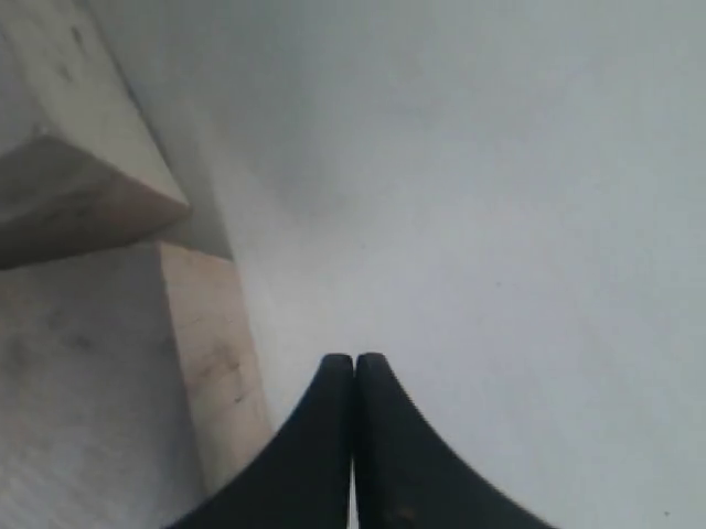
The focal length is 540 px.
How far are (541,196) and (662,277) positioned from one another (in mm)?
42

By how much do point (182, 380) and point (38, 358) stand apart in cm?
2.8

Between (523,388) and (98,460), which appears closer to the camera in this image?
(98,460)

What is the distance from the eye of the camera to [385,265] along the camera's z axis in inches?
6.48

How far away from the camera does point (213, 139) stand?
17.1cm

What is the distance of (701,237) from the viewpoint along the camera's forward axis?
0.165 metres

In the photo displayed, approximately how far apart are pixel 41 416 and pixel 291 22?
13.2 cm

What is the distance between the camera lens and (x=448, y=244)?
16.5 centimetres

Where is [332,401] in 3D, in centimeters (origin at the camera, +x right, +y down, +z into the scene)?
(-0.3, 2.7, 9.3)

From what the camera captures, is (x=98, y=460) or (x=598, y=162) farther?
(x=598, y=162)

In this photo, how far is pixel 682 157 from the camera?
0.168 metres

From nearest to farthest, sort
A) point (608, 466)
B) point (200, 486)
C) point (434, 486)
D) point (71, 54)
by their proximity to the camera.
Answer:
point (434, 486) < point (200, 486) < point (71, 54) < point (608, 466)

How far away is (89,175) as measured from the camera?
0.369ft

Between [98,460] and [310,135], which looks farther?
[310,135]

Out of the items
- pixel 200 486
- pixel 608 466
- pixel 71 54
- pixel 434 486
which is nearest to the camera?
pixel 434 486

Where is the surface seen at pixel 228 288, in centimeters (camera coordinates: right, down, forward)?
(-3.5, 1.3, 15.5)

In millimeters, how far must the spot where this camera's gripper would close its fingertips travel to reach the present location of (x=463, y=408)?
54

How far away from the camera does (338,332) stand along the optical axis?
16.2cm

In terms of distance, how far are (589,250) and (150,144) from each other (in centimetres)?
13.5

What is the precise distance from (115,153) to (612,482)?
0.516 ft

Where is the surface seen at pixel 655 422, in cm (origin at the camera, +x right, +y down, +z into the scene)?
(8.7, 5.1, 15.7)

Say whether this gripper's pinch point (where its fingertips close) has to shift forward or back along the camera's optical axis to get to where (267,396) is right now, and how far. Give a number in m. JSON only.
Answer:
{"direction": "forward", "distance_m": 0.041}

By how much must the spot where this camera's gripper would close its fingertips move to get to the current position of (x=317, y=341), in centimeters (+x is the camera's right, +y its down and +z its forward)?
(-1.0, -0.3, 4.2)

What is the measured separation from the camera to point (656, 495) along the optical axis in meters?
0.155

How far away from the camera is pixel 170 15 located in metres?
0.176

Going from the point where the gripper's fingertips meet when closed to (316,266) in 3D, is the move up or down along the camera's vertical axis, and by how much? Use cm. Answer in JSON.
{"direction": "up", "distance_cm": 2.5}

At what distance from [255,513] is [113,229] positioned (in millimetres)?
105
